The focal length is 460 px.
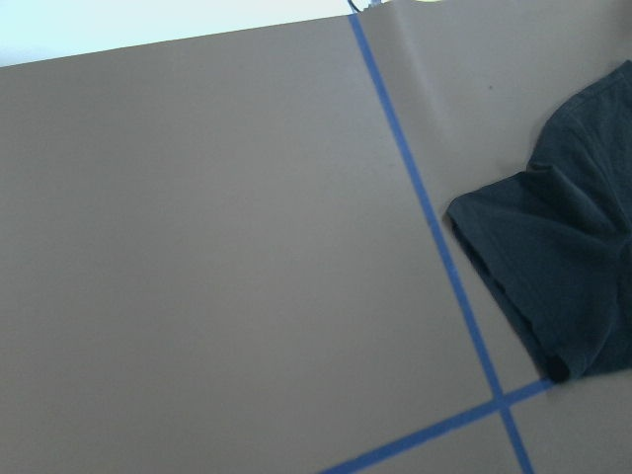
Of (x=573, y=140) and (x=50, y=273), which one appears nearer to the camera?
(x=50, y=273)

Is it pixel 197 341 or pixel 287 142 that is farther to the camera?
pixel 287 142

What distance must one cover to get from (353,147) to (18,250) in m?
0.286

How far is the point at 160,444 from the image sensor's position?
0.328 metres

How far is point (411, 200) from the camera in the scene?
41.8cm

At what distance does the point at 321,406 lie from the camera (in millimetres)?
355

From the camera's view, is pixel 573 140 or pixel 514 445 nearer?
pixel 514 445

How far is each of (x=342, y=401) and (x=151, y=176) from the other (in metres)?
0.239

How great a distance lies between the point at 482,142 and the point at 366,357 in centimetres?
24.0

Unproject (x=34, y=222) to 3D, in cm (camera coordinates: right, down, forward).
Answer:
(-21.9, -1.3, 35.5)

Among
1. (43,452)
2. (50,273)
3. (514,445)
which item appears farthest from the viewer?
(514,445)

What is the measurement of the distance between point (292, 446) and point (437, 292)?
173 mm

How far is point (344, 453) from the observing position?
1.142 feet

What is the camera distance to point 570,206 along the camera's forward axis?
0.443 meters

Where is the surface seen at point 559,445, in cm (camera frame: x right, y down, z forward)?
(20.1, 17.1, 37.9)

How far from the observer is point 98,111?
389 millimetres

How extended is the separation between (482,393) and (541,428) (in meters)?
0.058

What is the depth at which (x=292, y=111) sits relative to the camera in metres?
0.423

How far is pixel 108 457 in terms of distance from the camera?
320mm

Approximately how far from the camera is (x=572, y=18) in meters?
0.520

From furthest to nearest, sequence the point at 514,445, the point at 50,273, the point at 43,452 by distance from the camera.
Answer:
the point at 514,445
the point at 50,273
the point at 43,452

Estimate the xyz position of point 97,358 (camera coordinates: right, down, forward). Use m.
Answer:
(-0.161, 0.087, 0.336)

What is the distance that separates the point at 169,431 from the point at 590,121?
49.5cm
